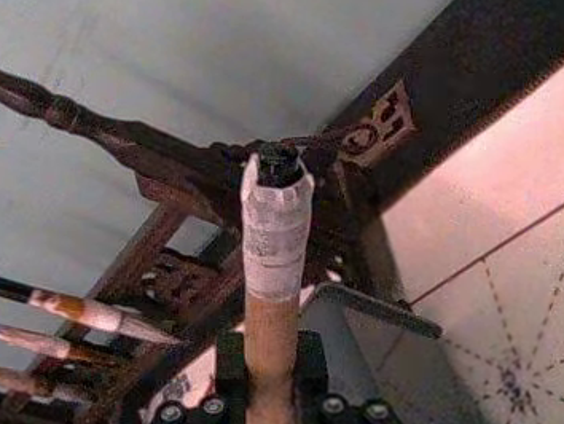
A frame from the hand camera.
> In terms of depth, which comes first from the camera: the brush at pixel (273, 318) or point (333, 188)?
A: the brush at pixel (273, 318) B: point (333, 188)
A
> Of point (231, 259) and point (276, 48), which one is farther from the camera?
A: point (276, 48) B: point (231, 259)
A
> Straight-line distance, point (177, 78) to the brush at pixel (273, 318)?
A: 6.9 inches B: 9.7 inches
B
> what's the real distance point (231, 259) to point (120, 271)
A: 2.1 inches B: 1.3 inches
A
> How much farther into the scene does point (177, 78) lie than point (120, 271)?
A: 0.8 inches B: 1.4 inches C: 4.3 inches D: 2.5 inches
D
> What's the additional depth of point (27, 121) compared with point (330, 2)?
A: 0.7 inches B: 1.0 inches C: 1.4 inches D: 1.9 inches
D
